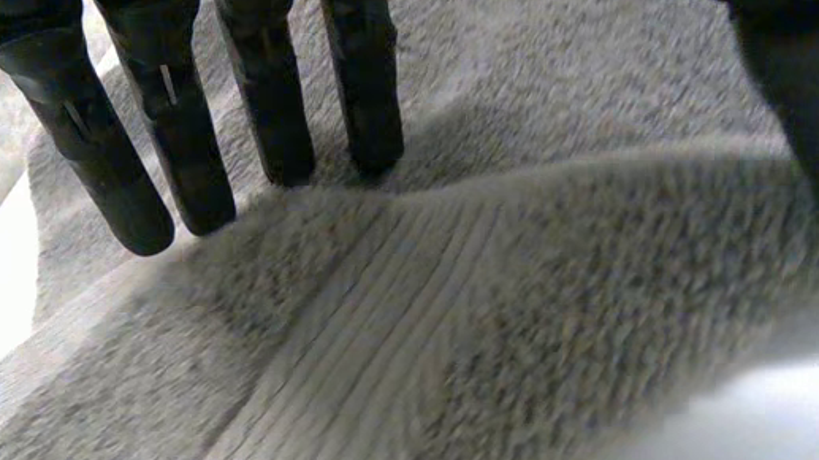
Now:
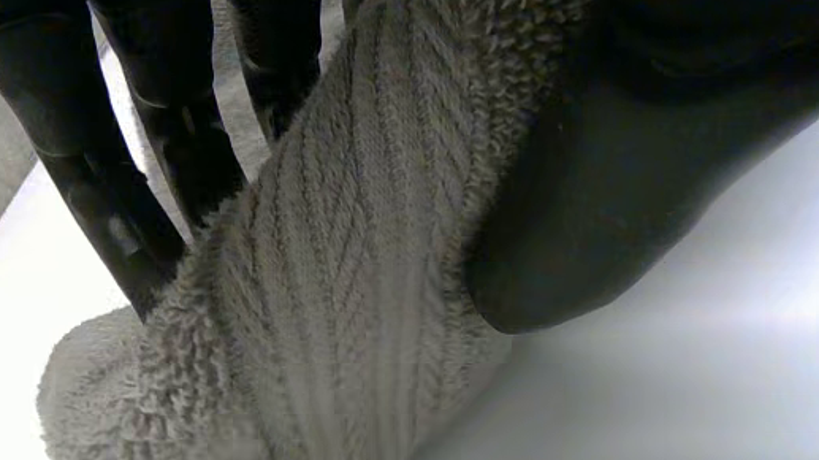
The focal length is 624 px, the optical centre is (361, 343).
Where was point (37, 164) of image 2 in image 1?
out of view
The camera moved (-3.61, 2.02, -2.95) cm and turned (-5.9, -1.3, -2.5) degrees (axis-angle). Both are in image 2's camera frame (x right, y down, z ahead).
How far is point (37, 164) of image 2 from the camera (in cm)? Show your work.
Same point in image 1: out of view, so can't triangulate
Depth by eye ≈ 63.1 cm
